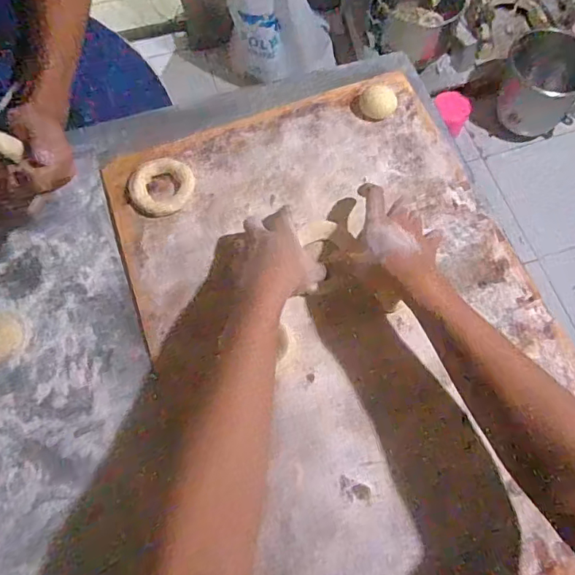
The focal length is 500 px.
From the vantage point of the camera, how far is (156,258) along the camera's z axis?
24.18 inches

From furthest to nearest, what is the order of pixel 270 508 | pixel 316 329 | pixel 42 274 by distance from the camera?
pixel 42 274
pixel 316 329
pixel 270 508

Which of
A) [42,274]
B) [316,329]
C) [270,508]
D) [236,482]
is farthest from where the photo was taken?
[42,274]

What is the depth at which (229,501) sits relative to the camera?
1.252 feet

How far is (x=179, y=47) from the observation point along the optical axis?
200.1 centimetres

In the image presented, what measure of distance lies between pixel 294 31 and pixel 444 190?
1280mm

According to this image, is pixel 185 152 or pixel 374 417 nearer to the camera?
pixel 374 417

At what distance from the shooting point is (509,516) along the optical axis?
49.0cm

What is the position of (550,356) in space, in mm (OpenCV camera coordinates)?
(290, 75, 539)

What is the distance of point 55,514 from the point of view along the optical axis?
53.3 centimetres

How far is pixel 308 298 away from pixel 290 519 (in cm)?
22.4

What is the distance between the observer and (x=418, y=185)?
0.619 m

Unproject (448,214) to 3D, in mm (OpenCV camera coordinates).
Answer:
(201, -92, 606)

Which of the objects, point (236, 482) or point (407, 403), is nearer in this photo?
point (236, 482)

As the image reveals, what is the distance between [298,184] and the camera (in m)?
0.638

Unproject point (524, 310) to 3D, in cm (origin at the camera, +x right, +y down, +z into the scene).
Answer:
(27.1, 2.6, 55.7)

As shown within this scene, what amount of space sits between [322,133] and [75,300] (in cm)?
37.2

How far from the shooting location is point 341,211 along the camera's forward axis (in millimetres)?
614

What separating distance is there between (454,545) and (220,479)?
0.250 metres

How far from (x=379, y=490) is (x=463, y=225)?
31.7cm

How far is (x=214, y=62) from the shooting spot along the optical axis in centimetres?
191.4

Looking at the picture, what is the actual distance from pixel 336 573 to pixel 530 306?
1.126ft

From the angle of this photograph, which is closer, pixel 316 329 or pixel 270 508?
pixel 270 508
